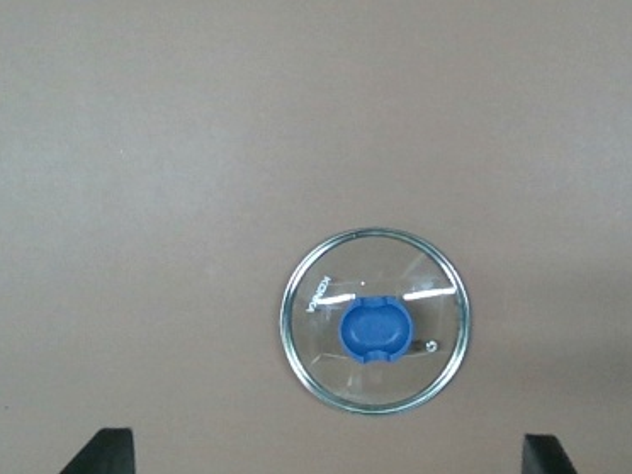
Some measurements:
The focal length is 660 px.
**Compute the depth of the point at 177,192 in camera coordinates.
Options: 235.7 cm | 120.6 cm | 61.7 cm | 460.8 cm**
61.7 cm

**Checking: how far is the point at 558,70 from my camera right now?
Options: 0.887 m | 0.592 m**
0.592 m

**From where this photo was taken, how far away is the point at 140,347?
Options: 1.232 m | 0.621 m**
0.621 m

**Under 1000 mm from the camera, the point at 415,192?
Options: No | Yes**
Yes

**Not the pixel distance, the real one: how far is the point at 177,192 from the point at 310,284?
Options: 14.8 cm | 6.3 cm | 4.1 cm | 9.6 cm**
14.8 cm

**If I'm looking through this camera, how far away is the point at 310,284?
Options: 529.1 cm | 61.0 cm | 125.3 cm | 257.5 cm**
61.0 cm

